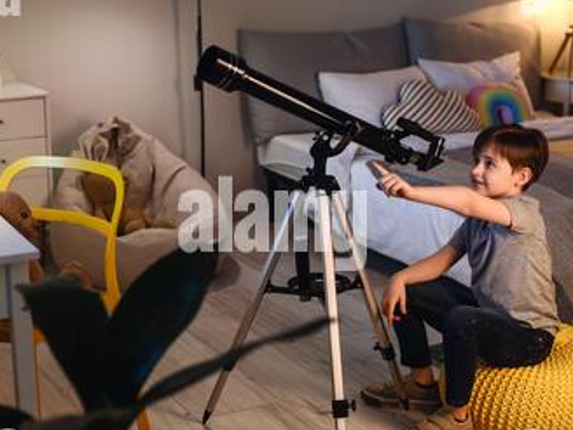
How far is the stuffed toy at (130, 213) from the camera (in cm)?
439.8
